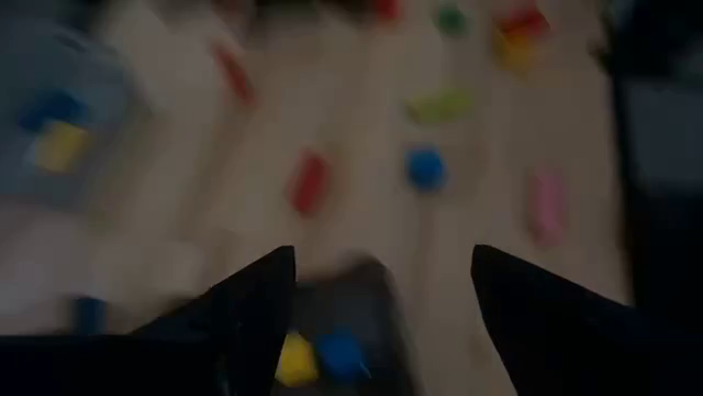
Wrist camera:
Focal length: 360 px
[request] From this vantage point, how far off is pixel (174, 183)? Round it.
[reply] 41 centimetres
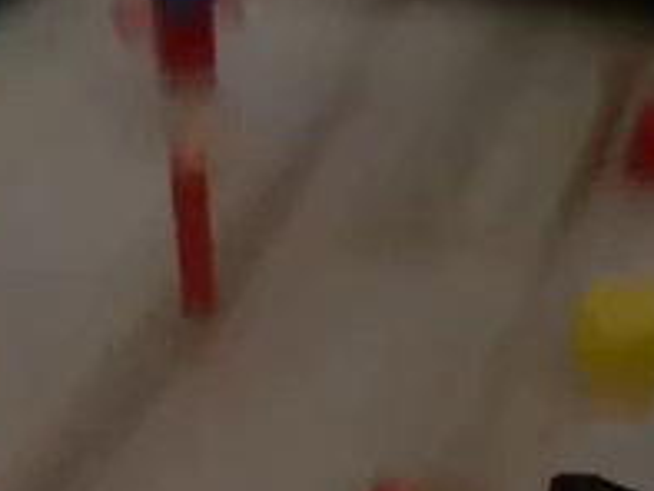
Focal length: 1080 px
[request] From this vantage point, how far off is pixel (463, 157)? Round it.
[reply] 58 centimetres
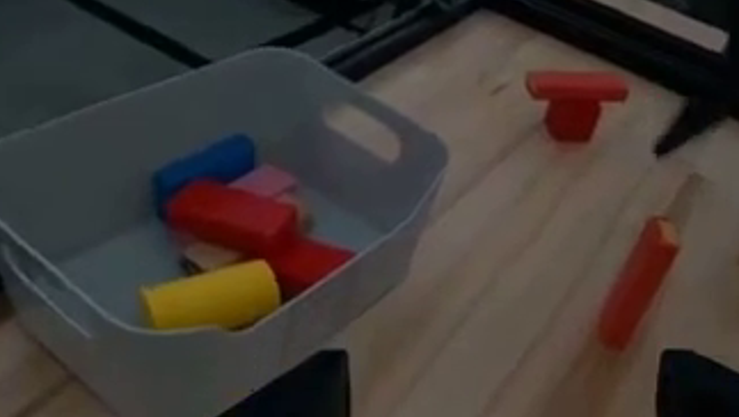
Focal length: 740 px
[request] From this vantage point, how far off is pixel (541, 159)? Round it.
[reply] 54 centimetres
